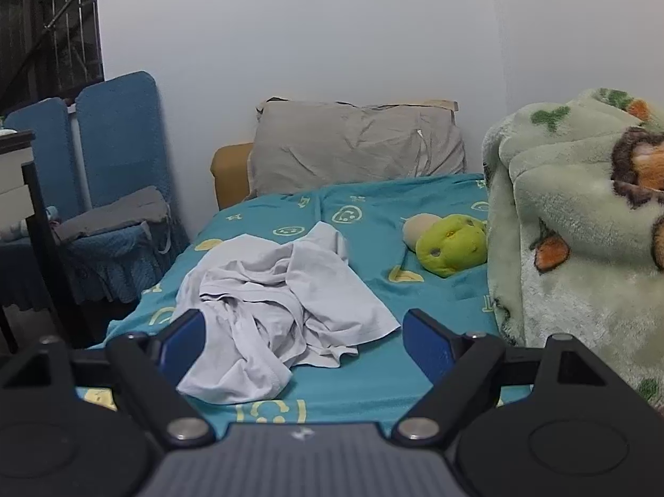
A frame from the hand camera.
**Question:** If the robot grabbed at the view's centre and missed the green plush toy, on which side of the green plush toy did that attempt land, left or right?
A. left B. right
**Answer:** A. left

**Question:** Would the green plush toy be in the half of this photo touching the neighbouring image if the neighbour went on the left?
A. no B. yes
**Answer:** A. no

